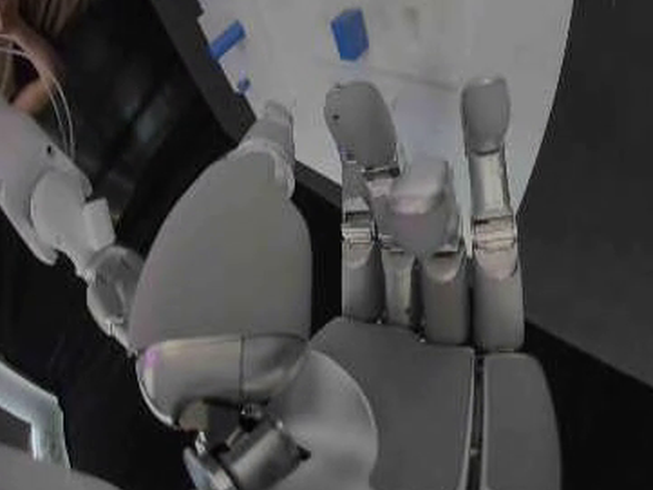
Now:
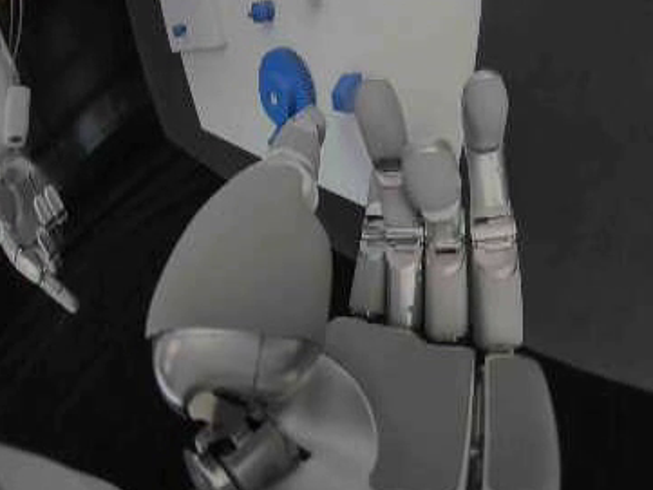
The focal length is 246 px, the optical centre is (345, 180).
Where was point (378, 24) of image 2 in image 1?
[451, 136]
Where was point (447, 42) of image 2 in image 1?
[510, 163]
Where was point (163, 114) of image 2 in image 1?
[226, 121]
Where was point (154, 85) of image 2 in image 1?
[212, 98]
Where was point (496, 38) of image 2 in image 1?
[551, 164]
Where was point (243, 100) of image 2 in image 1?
[318, 144]
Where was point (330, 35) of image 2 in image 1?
[405, 130]
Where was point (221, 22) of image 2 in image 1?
[289, 86]
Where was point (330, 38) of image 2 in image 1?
[405, 132]
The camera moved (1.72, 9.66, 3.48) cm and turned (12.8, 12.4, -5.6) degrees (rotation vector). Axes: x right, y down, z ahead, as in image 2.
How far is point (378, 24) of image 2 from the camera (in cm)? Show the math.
Match in image 1: (451, 136)
Lens distortion: too large to triangulate
Estimated depth: about 14.1 cm
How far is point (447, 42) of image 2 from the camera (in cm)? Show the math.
Match in image 1: (510, 163)
Lens distortion: too large to triangulate
Estimated depth: about 12.4 cm
